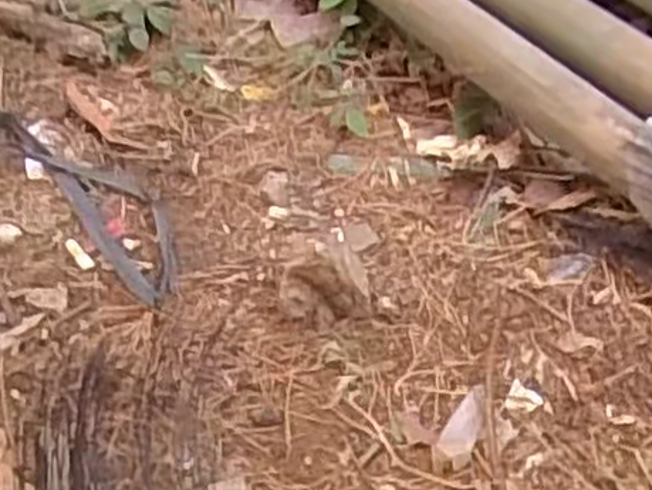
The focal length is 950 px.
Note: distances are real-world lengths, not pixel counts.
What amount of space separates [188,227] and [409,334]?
0.212m

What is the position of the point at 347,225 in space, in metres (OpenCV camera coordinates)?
(0.018, -0.017, 0.810)

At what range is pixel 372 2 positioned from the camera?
0.912 metres

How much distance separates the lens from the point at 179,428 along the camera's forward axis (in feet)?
2.246

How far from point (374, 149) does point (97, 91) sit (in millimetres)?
270

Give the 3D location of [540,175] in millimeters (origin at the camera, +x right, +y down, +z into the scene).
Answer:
(186, -60, 822)

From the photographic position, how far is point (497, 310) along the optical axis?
2.453ft

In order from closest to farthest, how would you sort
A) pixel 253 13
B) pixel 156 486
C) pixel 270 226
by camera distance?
pixel 156 486, pixel 270 226, pixel 253 13

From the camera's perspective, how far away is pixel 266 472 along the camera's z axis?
673 mm

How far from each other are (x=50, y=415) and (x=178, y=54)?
0.392 m

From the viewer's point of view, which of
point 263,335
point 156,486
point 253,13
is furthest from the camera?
point 253,13

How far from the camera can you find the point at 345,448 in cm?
68.6

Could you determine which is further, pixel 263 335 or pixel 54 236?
pixel 54 236

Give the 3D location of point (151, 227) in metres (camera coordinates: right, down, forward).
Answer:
(-0.148, -0.014, 0.806)

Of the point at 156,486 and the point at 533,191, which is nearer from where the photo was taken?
the point at 156,486

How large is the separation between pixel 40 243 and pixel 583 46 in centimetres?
48.9

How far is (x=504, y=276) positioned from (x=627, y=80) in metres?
0.192

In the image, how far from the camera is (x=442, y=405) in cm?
70.5

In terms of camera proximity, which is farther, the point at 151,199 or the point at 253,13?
the point at 253,13

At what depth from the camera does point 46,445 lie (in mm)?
679

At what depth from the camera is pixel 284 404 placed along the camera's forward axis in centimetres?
70.0

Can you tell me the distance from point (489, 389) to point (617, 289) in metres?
0.141

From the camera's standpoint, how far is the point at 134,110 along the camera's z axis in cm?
89.7
